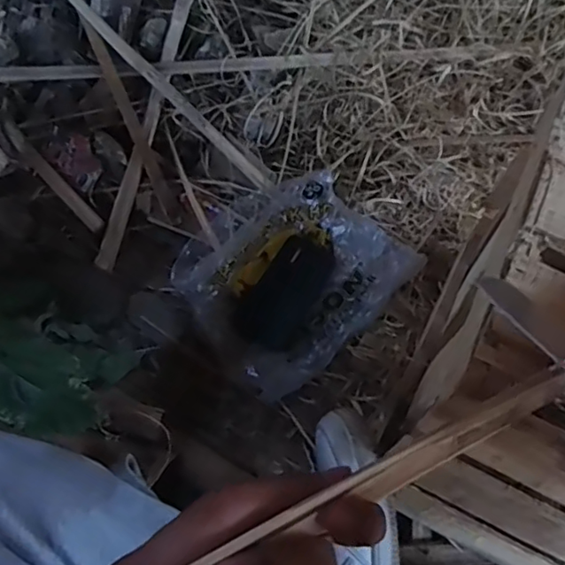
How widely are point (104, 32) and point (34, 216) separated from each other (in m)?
0.33

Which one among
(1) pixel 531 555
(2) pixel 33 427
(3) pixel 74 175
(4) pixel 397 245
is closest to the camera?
(1) pixel 531 555

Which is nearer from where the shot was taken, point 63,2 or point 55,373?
point 55,373

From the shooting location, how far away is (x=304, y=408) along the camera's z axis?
2.473 feet

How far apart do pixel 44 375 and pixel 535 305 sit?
19.98 inches

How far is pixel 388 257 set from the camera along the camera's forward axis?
77.5cm

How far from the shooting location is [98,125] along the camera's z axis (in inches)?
35.11

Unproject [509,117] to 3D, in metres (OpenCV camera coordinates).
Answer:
(0.344, -0.250, 0.866)

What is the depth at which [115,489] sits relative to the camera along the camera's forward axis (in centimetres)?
54.1

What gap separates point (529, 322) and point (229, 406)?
0.44m

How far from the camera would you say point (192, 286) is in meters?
0.74

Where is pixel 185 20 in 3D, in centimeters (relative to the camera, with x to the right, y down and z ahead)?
(-16.8, -45.4, 99.1)

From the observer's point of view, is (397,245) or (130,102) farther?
(130,102)

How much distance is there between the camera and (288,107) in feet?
3.09

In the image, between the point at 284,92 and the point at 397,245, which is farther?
the point at 284,92

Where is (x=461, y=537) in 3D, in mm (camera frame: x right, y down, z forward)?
(187, 265, 595)

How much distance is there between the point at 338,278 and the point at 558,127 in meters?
0.37

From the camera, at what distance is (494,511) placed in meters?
0.49

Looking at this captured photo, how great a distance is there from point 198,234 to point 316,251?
168 mm

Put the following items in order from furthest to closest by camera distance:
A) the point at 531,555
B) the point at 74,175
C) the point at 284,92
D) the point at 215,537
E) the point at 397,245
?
the point at 284,92 > the point at 74,175 > the point at 397,245 > the point at 531,555 > the point at 215,537

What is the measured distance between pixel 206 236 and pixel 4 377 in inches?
12.62

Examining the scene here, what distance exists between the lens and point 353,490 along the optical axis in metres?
0.29

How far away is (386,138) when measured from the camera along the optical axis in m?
0.89
